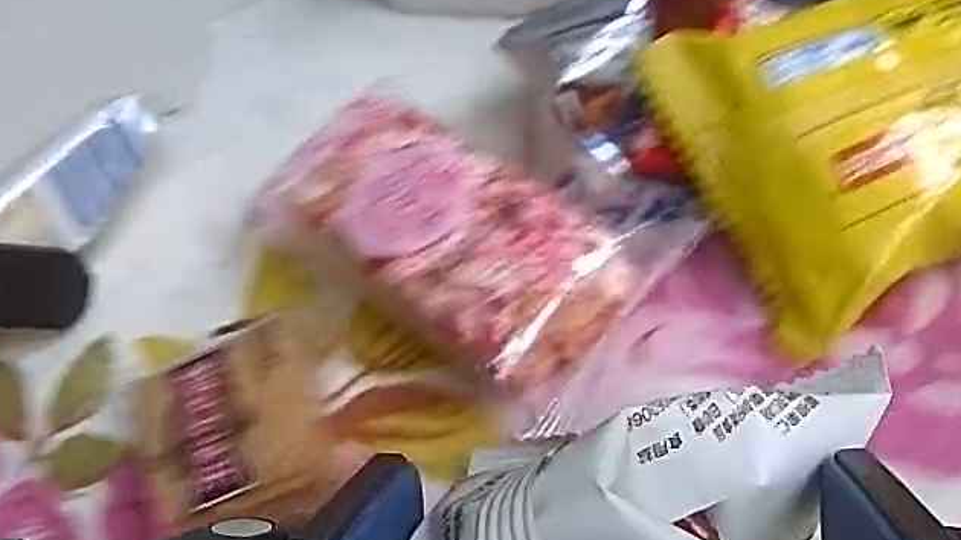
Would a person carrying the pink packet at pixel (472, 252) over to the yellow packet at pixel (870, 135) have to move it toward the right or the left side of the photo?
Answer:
Right
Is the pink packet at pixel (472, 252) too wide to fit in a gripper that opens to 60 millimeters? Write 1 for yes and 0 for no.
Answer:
0
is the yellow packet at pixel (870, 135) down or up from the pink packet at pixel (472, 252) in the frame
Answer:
Up
